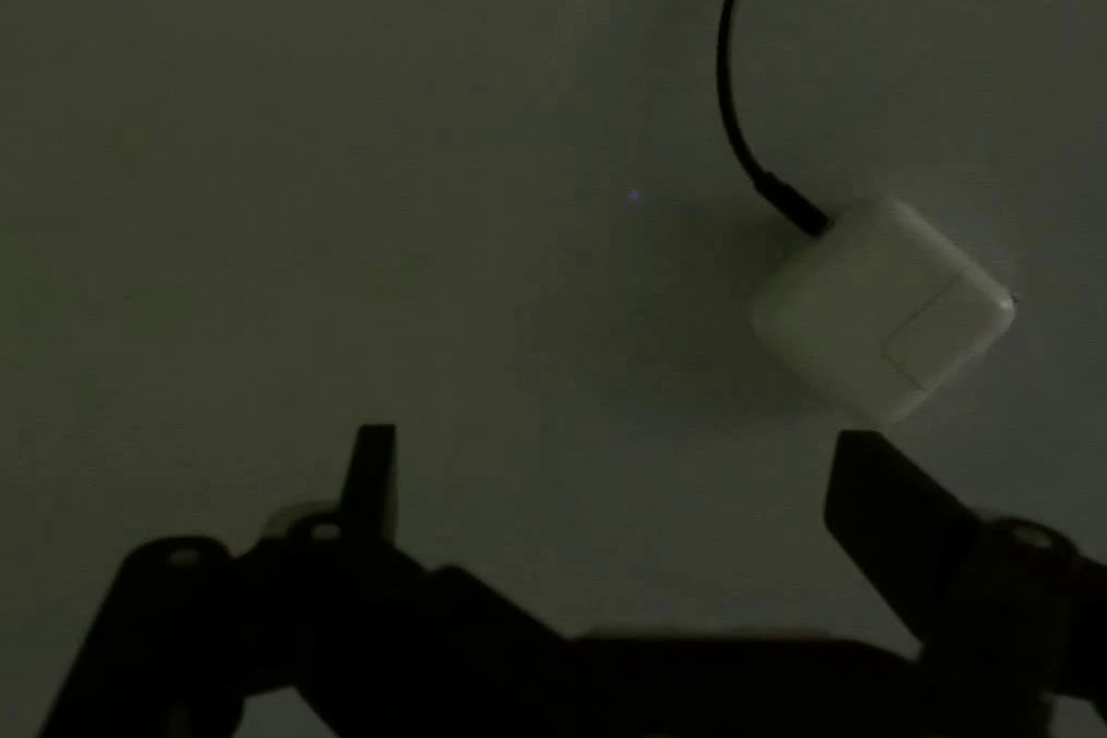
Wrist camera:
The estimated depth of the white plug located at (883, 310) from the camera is 20.2 cm.
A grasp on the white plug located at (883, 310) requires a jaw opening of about 4.7 cm.
